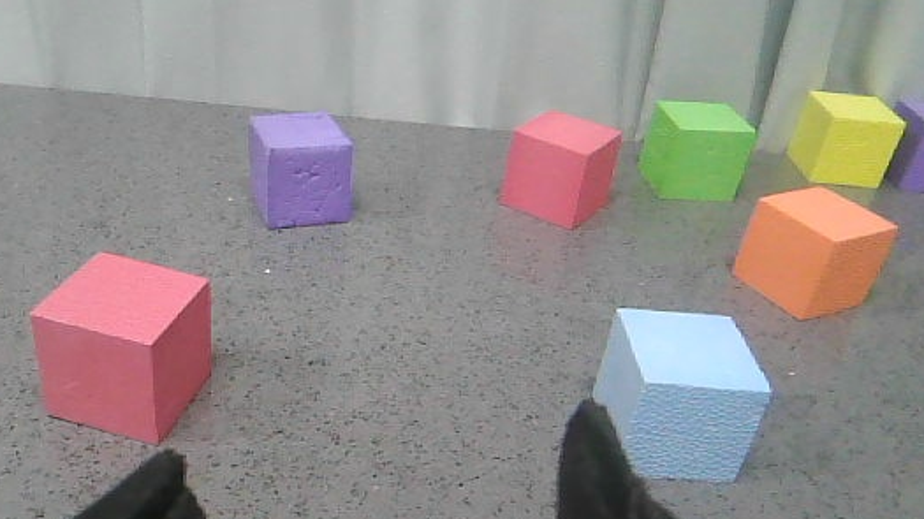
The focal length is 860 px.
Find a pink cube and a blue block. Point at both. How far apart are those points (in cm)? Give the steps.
Pink cube: at (122, 335), depth ≈ 38.5 cm
Blue block: at (682, 387), depth ≈ 39.4 cm
Offset in the image plane ≈ 25.3 cm
Depth offset = 39.4 - 38.5 = 0.9 cm
Straight-line distance = √(offset in the image plane² + depth offset²) = √(25.3² + 0.9²) = 25.3 cm
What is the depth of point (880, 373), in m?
0.513
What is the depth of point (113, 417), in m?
0.413
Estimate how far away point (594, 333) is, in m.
0.523
